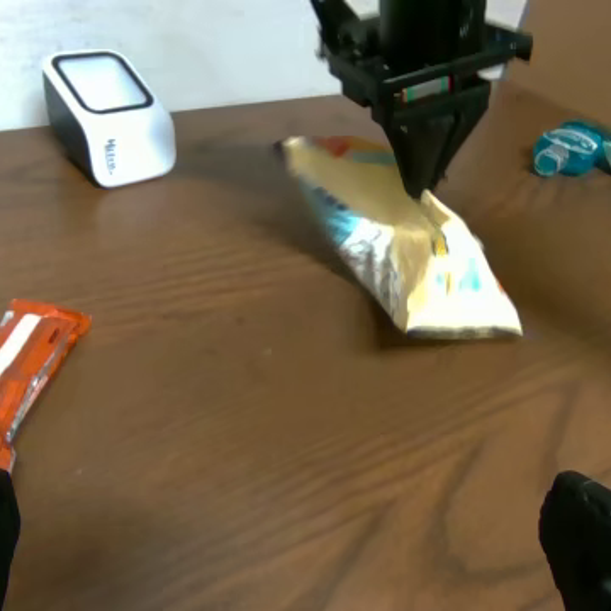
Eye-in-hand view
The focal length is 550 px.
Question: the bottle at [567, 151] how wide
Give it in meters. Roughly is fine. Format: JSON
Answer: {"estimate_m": 0.08}

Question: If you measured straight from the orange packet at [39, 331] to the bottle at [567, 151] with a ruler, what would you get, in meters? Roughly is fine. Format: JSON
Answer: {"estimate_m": 0.66}

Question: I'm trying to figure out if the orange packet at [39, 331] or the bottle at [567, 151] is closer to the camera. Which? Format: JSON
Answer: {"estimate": "orange packet"}

